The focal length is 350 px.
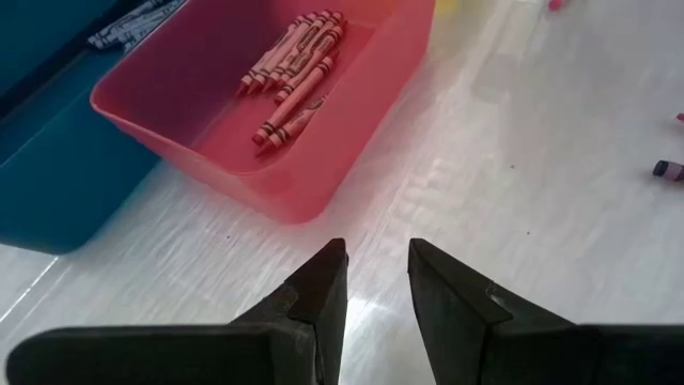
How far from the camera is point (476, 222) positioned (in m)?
0.179

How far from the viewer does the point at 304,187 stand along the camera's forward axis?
0.532 feet

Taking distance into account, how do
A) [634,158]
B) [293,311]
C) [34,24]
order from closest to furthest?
[293,311], [634,158], [34,24]

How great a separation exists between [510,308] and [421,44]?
0.673ft

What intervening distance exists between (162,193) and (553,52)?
0.273m

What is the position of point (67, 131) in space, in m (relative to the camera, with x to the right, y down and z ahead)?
(-0.138, -0.033, 0.171)

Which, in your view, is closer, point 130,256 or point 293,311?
point 293,311

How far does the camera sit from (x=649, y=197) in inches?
6.71

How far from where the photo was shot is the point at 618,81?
20.8 cm

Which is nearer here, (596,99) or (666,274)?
(666,274)

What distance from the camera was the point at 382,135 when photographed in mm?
216

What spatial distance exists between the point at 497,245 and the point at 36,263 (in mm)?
267

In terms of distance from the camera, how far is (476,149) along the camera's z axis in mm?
201

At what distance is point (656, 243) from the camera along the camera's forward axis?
15.9 cm

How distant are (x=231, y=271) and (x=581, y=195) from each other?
189 mm

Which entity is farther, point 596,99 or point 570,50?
point 570,50

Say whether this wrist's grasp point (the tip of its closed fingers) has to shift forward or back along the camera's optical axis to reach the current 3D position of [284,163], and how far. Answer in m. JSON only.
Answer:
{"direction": "forward", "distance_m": 0.028}

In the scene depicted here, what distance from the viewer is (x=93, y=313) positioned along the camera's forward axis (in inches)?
7.37

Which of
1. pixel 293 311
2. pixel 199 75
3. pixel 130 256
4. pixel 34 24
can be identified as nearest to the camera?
pixel 293 311

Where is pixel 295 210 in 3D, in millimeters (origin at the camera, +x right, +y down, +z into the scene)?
(-25, 7, 173)

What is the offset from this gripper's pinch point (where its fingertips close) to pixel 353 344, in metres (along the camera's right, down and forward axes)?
(-0.006, 0.049, 0.050)

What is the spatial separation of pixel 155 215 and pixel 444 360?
19.7cm

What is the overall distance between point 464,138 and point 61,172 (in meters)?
0.221

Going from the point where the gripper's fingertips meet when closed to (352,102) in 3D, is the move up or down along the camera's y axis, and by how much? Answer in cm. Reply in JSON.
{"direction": "up", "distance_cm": 6.4}

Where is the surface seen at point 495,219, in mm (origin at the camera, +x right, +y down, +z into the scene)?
(78, 12, 178)

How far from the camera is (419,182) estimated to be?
19.6 cm

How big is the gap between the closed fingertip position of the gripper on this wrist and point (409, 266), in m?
0.011
